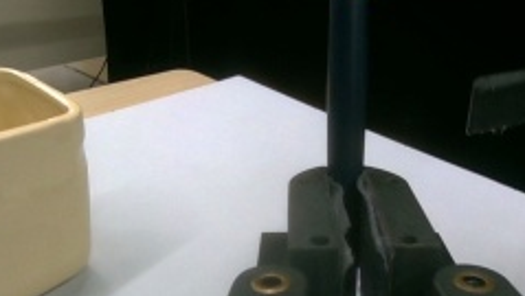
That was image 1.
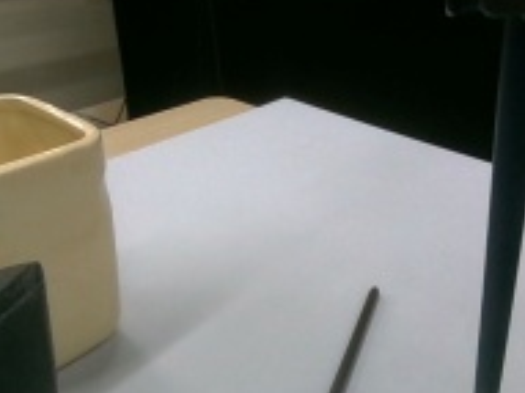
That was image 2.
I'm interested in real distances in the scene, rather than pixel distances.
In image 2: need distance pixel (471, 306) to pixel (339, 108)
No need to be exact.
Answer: 37 inches
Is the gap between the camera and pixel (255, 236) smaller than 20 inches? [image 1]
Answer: yes
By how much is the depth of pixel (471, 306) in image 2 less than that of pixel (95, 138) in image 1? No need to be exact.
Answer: 4 inches
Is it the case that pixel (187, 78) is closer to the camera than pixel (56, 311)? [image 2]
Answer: no
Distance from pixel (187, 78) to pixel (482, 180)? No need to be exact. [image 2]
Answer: 44 inches
